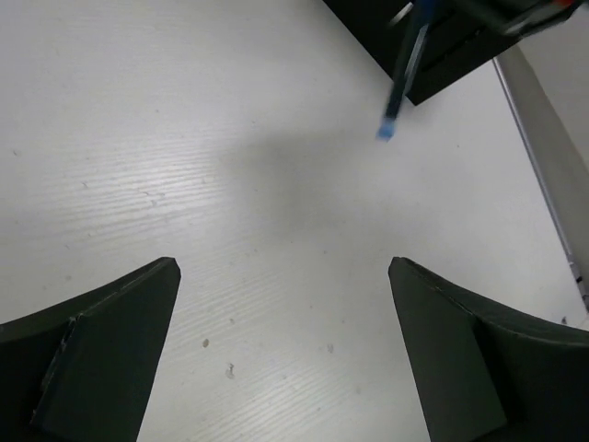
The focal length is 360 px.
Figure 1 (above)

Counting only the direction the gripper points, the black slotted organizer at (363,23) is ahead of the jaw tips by 34 cm.
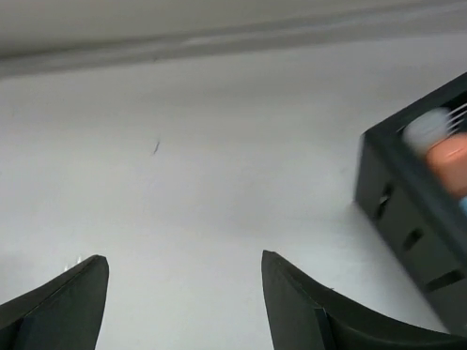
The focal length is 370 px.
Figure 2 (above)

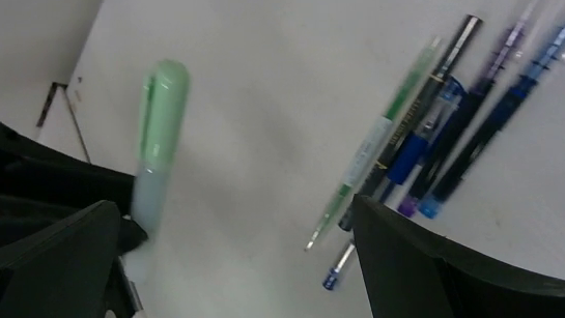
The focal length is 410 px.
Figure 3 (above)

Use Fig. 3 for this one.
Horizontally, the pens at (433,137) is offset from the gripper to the right.
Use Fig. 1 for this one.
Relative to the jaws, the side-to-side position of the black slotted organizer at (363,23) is 8 cm right.
